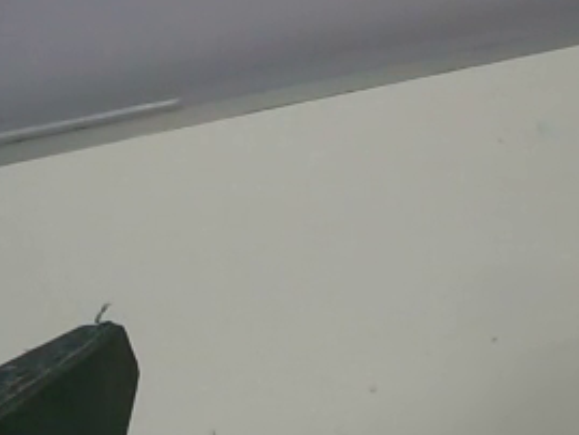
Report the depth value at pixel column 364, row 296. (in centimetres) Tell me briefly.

Looks like 51.1 cm.

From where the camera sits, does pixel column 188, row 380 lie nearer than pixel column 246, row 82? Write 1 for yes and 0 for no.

1

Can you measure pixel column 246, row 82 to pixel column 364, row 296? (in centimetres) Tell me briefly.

21.7 cm

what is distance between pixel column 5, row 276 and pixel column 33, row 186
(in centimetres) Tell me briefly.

Roughly 7.6 cm in a straight line.

